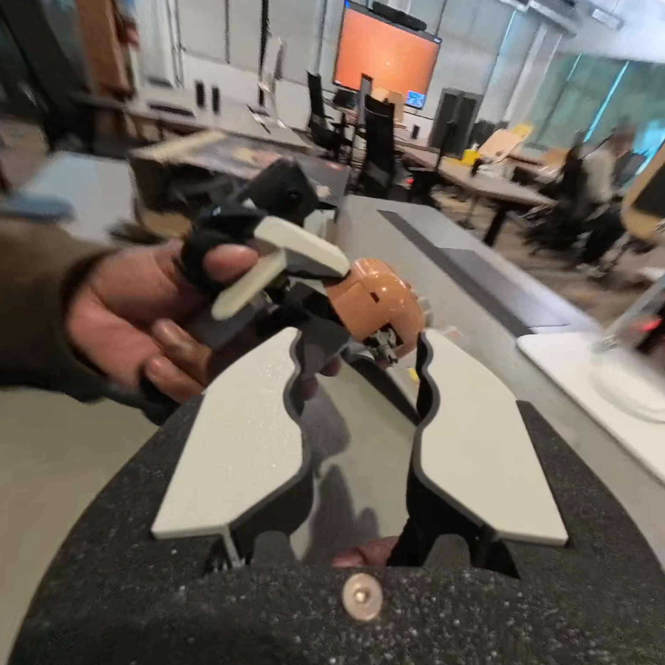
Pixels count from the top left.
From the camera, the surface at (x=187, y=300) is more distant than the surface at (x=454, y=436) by 5.5 inches.
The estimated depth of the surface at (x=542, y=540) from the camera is 2.2 inches.
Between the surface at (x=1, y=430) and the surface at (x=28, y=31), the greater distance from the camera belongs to the surface at (x=28, y=31).
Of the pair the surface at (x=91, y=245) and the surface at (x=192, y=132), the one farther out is the surface at (x=192, y=132).
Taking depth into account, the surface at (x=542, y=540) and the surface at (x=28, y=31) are 96.6 inches apart.
